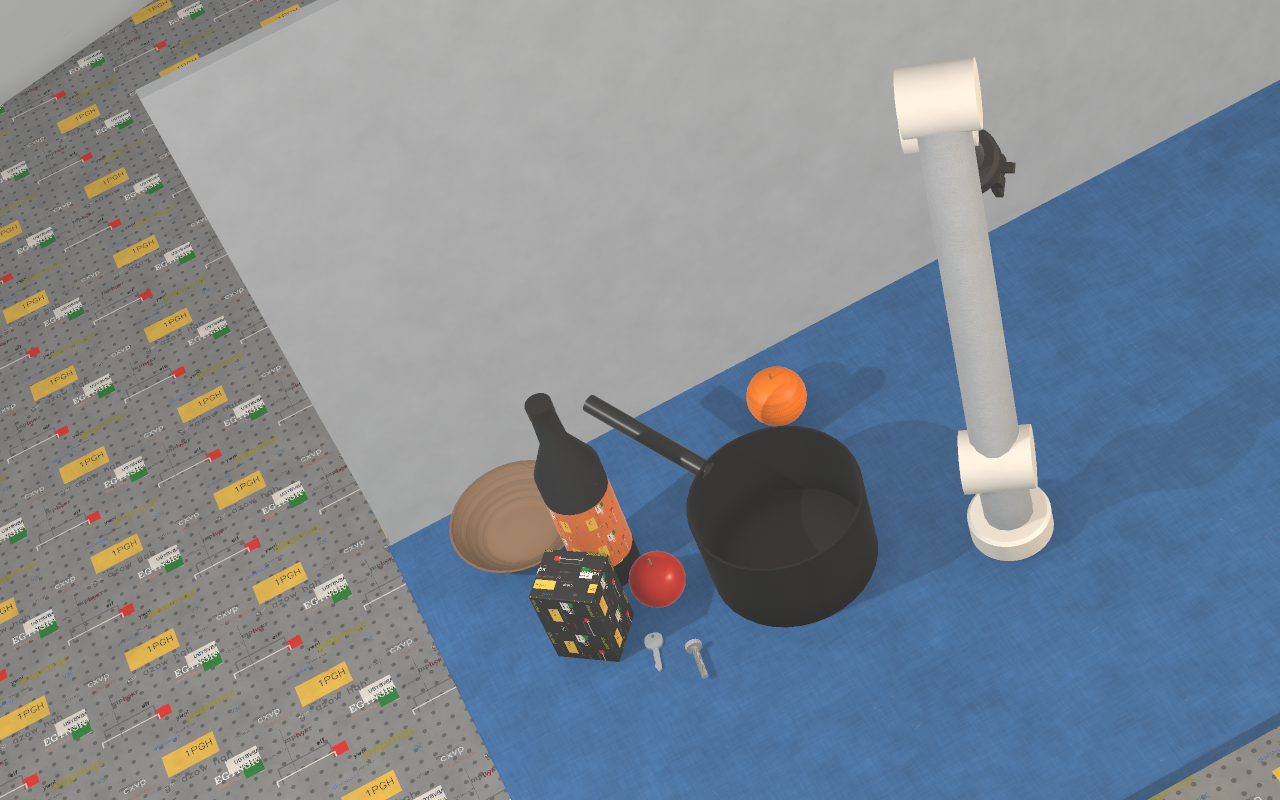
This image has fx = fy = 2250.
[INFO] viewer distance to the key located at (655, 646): 2.54 meters.
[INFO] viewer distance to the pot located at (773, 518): 2.61 meters.
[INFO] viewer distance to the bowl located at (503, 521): 2.71 meters.
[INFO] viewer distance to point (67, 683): 3.77 meters.
